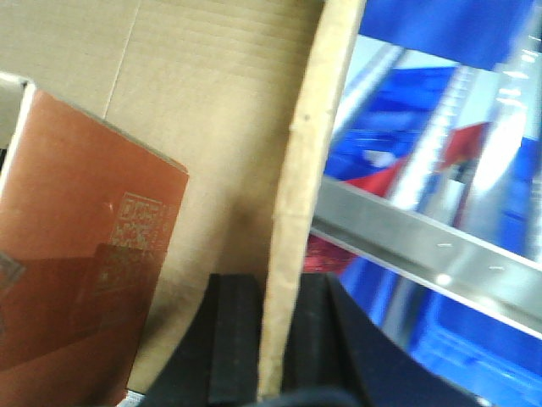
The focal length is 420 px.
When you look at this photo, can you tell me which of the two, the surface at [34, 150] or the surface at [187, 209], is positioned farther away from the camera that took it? The surface at [187, 209].
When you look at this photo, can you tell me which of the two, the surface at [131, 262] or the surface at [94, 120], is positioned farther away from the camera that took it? The surface at [131, 262].
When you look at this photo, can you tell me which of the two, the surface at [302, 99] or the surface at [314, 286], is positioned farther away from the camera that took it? The surface at [314, 286].
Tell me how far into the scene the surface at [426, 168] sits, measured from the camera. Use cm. 58.2 centimetres.
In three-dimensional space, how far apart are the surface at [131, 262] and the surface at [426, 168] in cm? 50.0 centimetres.
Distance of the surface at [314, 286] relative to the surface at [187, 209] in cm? 15.9 centimetres.
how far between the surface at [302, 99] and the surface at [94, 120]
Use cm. 7.0 centimetres.
